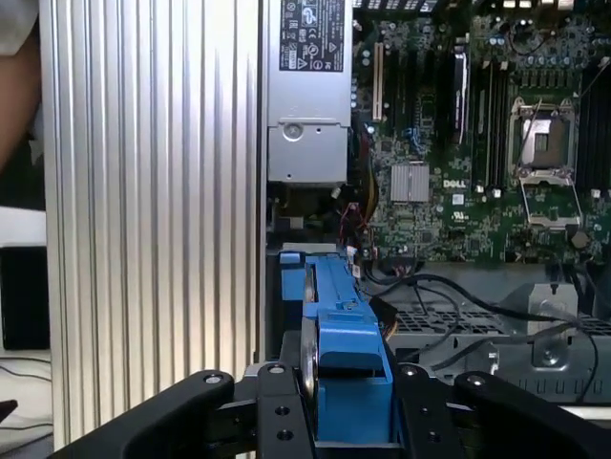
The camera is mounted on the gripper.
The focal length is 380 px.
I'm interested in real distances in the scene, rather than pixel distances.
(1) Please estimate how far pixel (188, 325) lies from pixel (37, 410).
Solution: 330 millimeters
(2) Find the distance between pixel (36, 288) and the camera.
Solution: Pixel (36, 288) sits about 572 millimeters away.
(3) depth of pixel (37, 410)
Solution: 582 millimeters.
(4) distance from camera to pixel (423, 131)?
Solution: The camera is 437 millimeters from pixel (423, 131).
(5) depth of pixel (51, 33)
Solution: Somewhere near 452 millimeters.
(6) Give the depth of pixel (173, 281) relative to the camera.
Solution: Roughly 473 millimeters from the viewpoint.
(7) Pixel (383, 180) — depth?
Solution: Close to 440 millimeters.
